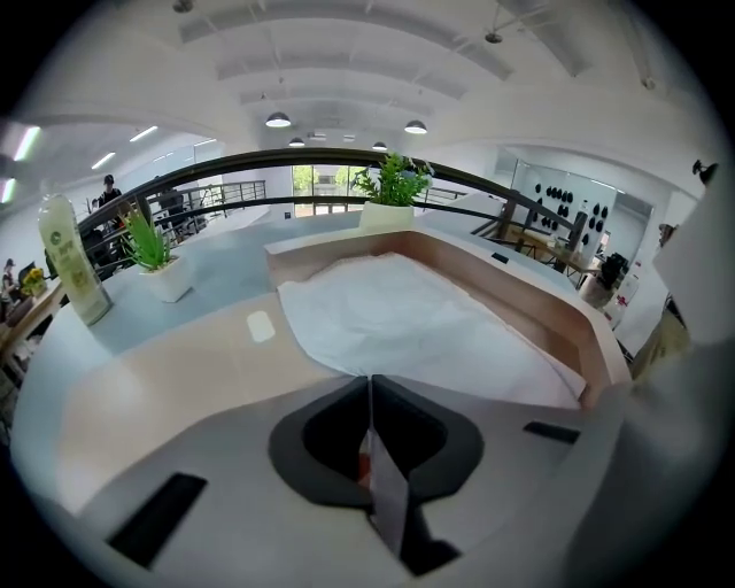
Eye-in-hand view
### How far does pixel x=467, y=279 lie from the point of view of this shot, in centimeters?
Its depth is about 20.7 cm.

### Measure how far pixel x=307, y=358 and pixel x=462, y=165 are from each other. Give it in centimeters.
That's roughly 556.9 cm.

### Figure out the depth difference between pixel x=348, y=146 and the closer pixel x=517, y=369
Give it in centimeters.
By about 488.6 cm.

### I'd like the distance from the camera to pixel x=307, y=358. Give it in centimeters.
Somewhere near 11.7 cm.

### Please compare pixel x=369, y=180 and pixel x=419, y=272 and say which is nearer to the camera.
Pixel x=419, y=272 is closer to the camera.

